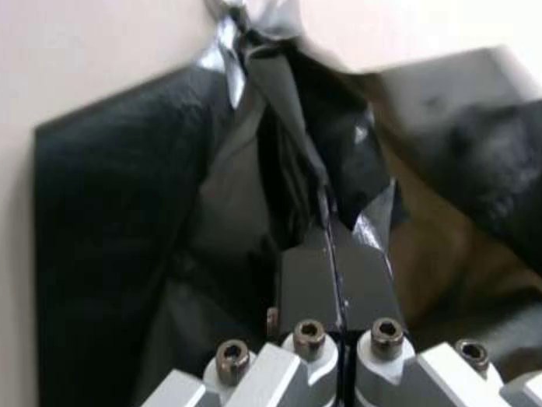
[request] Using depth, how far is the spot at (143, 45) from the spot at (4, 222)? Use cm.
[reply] 12.9
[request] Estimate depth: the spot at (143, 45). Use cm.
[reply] 28.6
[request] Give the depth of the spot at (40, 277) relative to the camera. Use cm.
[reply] 21.9
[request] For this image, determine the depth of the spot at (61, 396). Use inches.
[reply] 8.6
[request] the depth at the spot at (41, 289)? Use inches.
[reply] 8.6
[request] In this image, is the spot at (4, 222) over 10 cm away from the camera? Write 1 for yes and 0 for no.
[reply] 1
